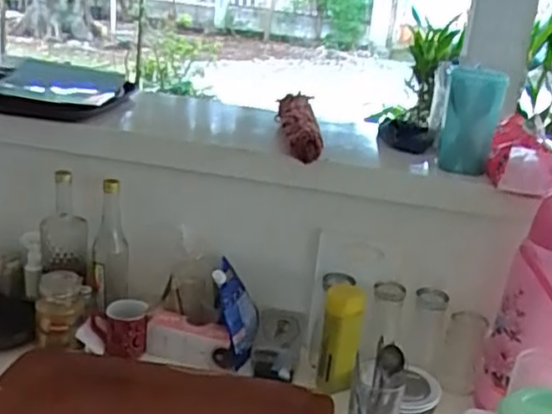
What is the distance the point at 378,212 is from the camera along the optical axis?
110.8 cm

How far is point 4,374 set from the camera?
3.411ft

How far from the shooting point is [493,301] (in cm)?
109.1

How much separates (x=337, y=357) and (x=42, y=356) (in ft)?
1.579

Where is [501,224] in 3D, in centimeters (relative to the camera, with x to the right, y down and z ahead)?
(37.9, 3.0, 106.1)

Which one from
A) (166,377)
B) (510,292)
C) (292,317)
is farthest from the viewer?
(292,317)

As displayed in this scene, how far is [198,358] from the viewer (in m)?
1.118

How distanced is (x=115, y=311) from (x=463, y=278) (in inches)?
23.78

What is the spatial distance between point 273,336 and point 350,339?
0.136 m

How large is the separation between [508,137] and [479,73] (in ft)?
0.394

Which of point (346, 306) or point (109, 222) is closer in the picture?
point (346, 306)

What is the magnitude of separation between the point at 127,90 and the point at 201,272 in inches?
16.25

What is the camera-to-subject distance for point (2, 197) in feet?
3.805

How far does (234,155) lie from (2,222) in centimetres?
44.7

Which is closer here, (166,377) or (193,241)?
(166,377)

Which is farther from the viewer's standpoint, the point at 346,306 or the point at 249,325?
the point at 249,325

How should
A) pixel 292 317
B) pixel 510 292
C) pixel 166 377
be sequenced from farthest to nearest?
pixel 292 317
pixel 166 377
pixel 510 292

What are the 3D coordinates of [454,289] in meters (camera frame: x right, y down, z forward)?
(0.310, 0.144, 1.102)

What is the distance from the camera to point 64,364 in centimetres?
108.2

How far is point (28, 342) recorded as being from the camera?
1.125m

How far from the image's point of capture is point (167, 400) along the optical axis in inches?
40.28

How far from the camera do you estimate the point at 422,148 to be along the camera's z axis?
1.191 metres

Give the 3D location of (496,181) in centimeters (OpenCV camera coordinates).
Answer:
(35.9, -4.1, 103.0)
